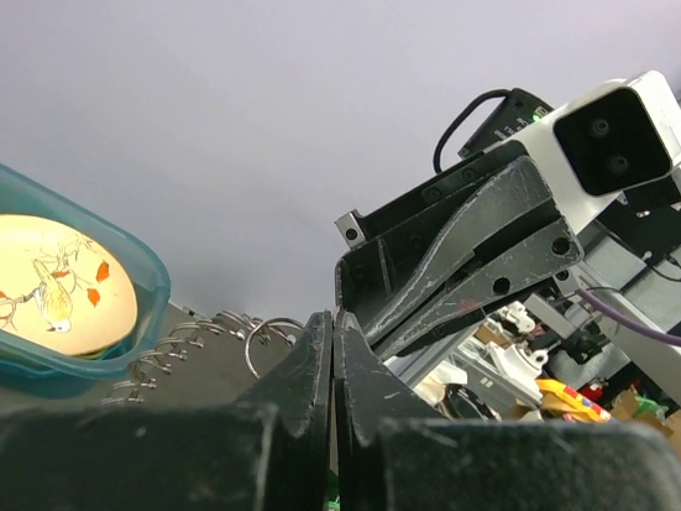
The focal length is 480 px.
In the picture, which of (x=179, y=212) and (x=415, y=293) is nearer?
(x=415, y=293)

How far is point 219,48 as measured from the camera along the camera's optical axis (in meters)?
0.62

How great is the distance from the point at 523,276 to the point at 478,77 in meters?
0.51

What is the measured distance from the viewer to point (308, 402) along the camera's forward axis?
0.08 metres

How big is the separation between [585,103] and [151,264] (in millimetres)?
541

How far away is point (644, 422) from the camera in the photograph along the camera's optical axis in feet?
12.86

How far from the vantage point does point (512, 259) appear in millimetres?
206

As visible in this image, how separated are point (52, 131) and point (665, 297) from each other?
5.65m

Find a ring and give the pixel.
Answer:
[260,342]

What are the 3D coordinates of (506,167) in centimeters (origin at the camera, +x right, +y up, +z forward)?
(7.1, 3.8, 21.0)

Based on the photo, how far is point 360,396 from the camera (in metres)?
0.08

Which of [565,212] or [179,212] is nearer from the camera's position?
[565,212]

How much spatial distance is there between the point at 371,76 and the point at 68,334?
477 mm

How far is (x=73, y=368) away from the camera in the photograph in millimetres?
417

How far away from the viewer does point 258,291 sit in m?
0.78

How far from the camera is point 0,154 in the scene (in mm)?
672

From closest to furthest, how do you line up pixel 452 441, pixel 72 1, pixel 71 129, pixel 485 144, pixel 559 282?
pixel 452 441
pixel 559 282
pixel 485 144
pixel 72 1
pixel 71 129

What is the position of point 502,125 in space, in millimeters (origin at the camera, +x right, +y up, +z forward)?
(98, 79, 295)
